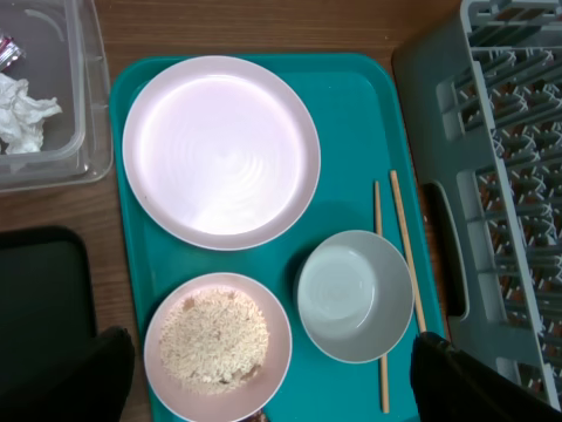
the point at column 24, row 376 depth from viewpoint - 30.0 cm
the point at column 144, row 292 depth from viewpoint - 33.1 cm
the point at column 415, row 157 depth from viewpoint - 44.5 cm
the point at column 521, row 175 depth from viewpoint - 48.2 cm
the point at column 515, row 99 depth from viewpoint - 47.4 cm
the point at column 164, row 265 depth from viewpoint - 34.4 cm
